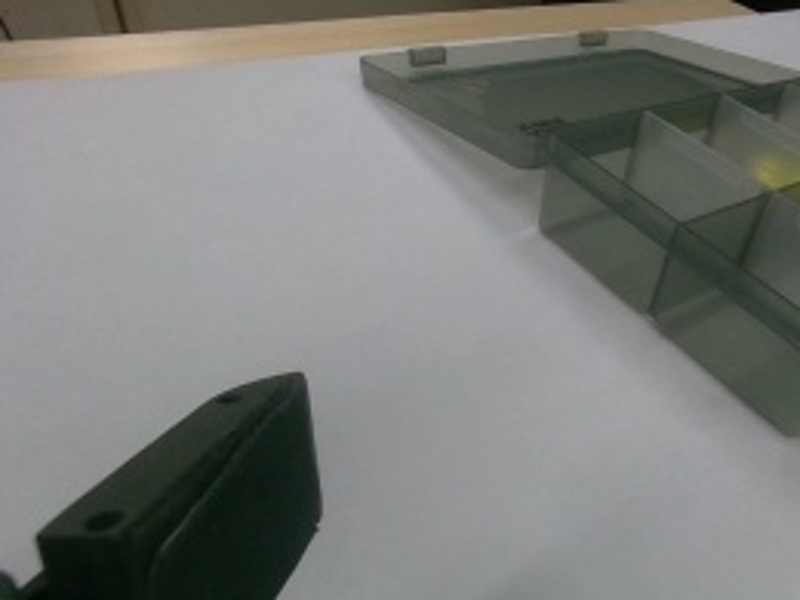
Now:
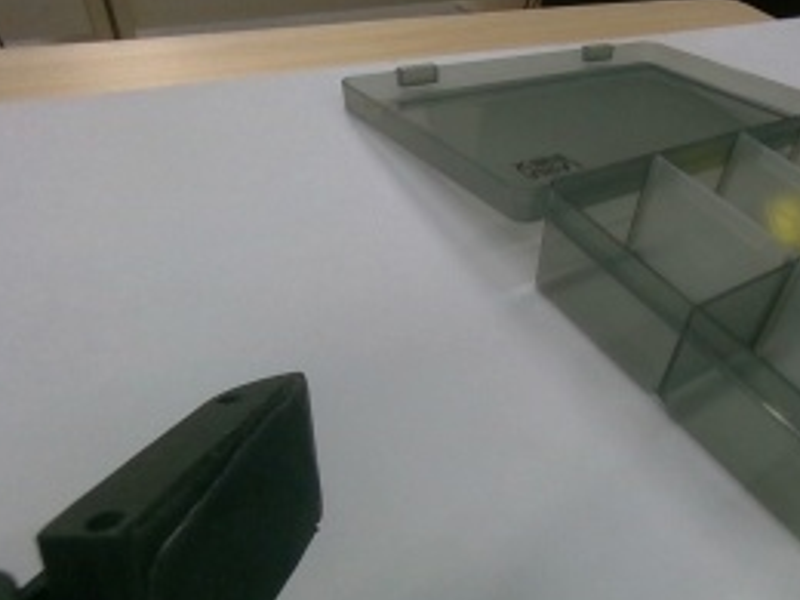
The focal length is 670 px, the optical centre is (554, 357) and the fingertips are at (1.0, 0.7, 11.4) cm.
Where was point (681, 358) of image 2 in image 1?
[670, 272]
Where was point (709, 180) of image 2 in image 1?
[695, 135]
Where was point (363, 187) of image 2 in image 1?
[380, 148]
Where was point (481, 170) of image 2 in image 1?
[489, 127]
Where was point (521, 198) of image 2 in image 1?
[526, 150]
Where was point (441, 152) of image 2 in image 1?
[452, 114]
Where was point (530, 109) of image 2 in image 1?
[532, 85]
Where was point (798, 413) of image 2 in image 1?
[770, 305]
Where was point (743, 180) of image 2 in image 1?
[726, 138]
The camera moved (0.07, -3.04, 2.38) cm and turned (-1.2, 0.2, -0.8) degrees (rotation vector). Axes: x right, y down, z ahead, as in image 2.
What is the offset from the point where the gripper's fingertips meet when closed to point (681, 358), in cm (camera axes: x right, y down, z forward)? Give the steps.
Match in image 1: (670, 272)
Lens distortion: small
With the camera's turn undone = (670, 272) rotated by (1.2, -0.2, 0.8) degrees = (669, 259)
Disparity in y = 259 - 358 = -99 px
Pixels from centre = 259 - 357 = -98 px
Depth = (focal length × move down - pixels from centre × move ahead) / disparity = (670 × (-3.04) - (-98) × 2.38) / (-99) = (-2036.8 - (-233.24)) / (-99) = -1803.56 / (-99) = 18.2 cm
Right of the camera = (x - centre x) × depth / focal length = (681 - 554) × 18.2 / 670 = 3.4 cm
Down from the camera = (y - centre y) × depth / focal length = (358 - 357) × 18.2 / 670 = 0.0 cm
Offset = (right, down, depth) - fingertips = (3.4, 0.0, 18.2) - (1.0, 0.7, 11.4) = (2.4, -0.7, 6.8) cm
Would the fingertips close on that exact spot? no
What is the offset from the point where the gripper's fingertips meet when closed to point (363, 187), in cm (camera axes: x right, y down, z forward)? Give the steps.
Match in image 1: (380, 148)
Lens distortion: small
With the camera's turn undone = (380, 148) rotated by (1.2, -0.2, 0.8) degrees = (379, 130)
Disparity in y = 130 - 187 = -57 px
Pixels from centre = 130 - 357 = -227 px
Depth = (focal length × move down - pixels from centre × move ahead) / disparity = (670 × (-3.04) - (-227) × 2.38) / (-57) = (-2036.8 - (-540.26)) / (-57) = -1496.54 / (-57) = 26.3 cm
Right of the camera = (x - centre x) × depth / focal length = (363 - 554) × 26.3 / 670 = -7.5 cm
Down from the camera = (y - centre y) × depth / focal length = (187 - 357) × 26.3 / 670 = -6.7 cm
Offset = (right, down, depth) - fingertips = (-7.5, -6.7, 26.3) - (1.0, 0.7, 11.4) = (-8.5, -7.4, 14.9) cm
Would the fingertips close on that exact spot? no
